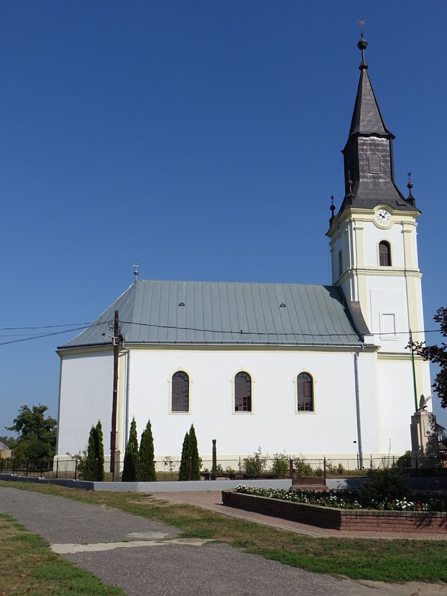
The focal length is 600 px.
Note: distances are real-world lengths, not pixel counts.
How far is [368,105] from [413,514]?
31.8 meters

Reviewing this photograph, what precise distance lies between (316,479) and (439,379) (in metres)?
7.19

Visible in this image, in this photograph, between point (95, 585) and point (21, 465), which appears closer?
point (95, 585)

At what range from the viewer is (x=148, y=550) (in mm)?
10582

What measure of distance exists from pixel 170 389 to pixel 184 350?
2366mm

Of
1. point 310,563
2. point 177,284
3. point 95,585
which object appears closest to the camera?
point 95,585

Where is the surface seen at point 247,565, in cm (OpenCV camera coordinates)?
(38, 429, 943)

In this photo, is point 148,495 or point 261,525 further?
point 148,495

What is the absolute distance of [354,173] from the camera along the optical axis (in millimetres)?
38544

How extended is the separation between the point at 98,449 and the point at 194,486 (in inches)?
281

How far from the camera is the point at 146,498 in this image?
69.6 ft

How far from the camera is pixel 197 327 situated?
1406 inches

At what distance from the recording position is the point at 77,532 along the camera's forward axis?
12.7m

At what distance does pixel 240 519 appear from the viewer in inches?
586

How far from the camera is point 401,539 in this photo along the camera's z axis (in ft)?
37.8

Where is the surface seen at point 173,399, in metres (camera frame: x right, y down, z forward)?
(-2.81, 5.69, 33.65)

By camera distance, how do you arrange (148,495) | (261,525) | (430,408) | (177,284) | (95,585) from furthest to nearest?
(177,284), (430,408), (148,495), (261,525), (95,585)

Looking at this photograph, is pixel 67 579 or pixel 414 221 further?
pixel 414 221

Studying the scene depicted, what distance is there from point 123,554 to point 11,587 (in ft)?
9.36

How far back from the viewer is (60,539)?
11.8 m

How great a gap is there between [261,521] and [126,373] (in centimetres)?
2004

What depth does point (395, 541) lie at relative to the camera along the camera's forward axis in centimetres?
1131

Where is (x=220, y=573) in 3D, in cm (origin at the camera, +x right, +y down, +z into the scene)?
(-4, 414, 886)
